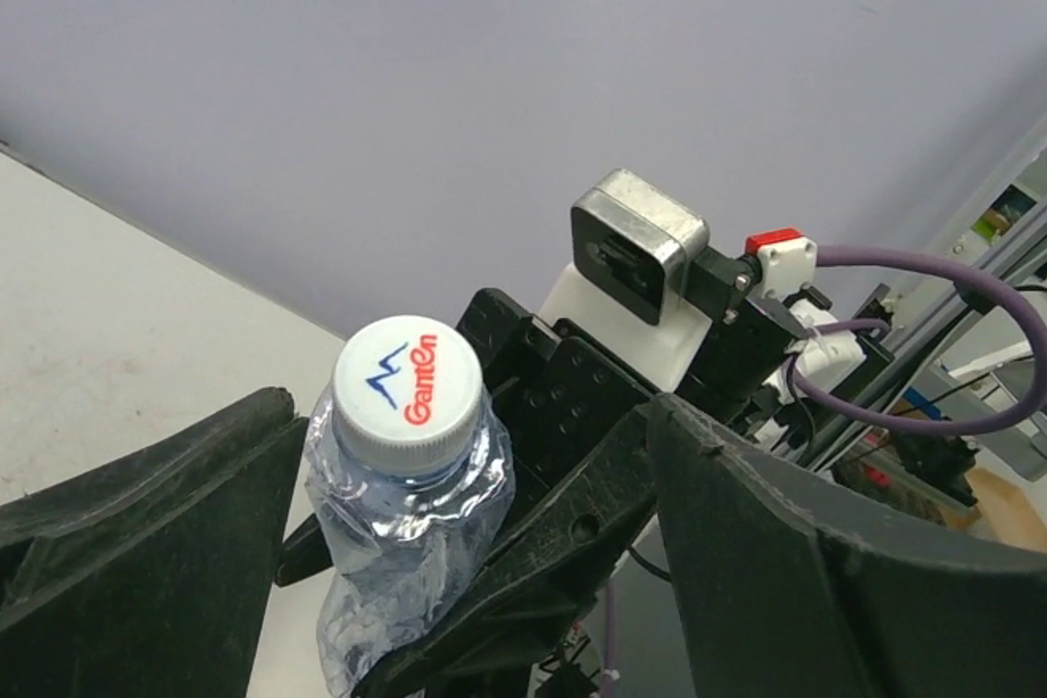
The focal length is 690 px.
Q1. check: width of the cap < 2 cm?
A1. Nope.

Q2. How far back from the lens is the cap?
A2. Roughly 14.7 cm.

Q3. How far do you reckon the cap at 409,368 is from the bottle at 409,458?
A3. Roughly 1.9 cm.

